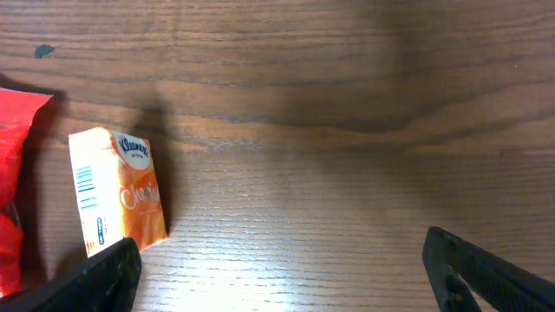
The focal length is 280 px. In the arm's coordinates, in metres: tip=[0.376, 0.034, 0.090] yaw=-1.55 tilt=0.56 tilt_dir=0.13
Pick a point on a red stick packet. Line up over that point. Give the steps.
Red stick packet: at (20, 103)
Spot straight below the gripper: (285, 224)
Error right in the picture ≈ -0.183 m
Error up in the picture ≈ 0.081 m
Picture right, in the arm's axes = (cos(yaw), sin(yaw)) = (cos(-1.55), sin(-1.55)) = (0.021, -1.000)
Picture up, in the arm's axes = (-sin(yaw), cos(yaw)) = (1.000, 0.021)
Move = error right × picture right + error up × picture up = -0.183 × (0.021, -1.000) + 0.081 × (1.000, 0.021) = (0.077, 0.185) m
Goal = tip + move = (0.376, 0.034) + (0.077, 0.185) = (0.453, 0.219) m
Distance to move = √(0.077² + 0.185²) = 0.200 m
Lined up before moving (within 0.02 m)? 0.200 ≥ 0.02, so no
